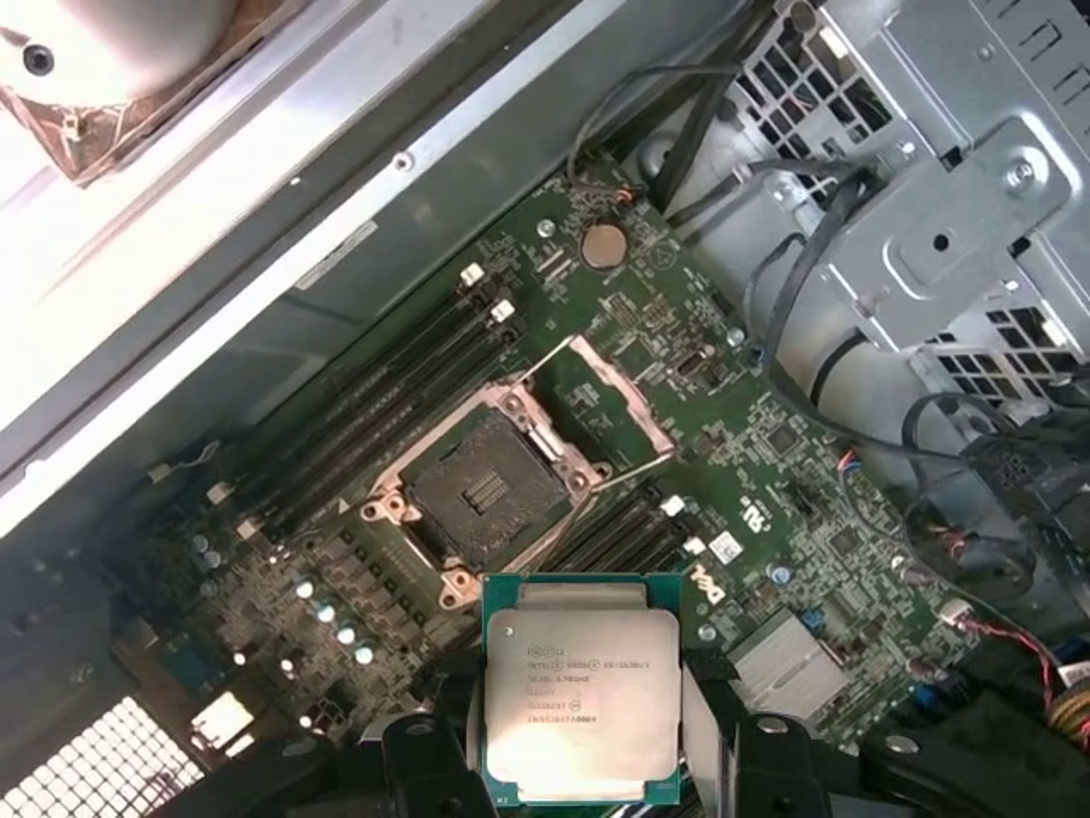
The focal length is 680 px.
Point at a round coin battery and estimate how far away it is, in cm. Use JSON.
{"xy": [602, 242], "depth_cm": 30.5}
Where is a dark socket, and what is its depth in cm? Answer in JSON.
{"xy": [472, 495], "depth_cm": 31.5}
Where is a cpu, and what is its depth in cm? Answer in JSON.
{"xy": [585, 689], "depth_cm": 14.4}
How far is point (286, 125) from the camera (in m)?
0.325
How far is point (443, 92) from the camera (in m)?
0.159
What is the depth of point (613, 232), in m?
0.305
